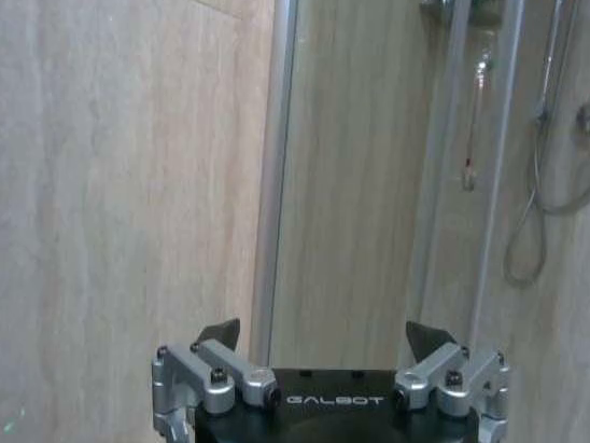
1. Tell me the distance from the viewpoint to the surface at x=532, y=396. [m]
1.071 metres from the camera.
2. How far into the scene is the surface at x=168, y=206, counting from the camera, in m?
It's about 0.620 metres away.
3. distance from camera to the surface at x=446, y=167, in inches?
21.0 inches or so.
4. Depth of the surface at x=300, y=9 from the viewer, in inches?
27.9 inches, roughly.
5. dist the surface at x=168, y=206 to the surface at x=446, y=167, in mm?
Around 463 millimetres, point to point.
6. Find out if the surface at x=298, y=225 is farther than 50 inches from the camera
no
